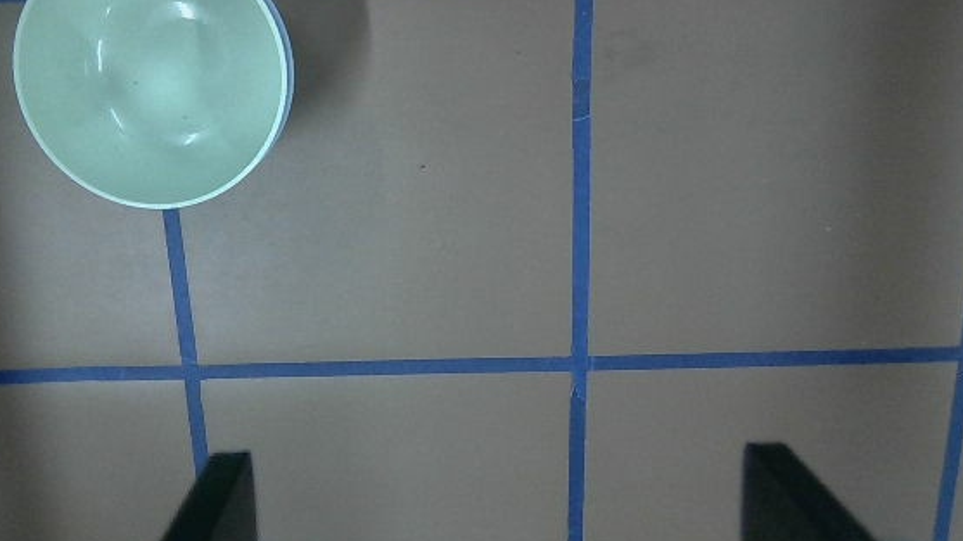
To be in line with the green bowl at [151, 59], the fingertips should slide 17.2 centimeters to the left.
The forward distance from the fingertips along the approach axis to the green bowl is 30.5 centimeters.
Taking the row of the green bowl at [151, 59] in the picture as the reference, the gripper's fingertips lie below it.
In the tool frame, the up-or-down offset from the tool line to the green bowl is 9.0 centimeters up.
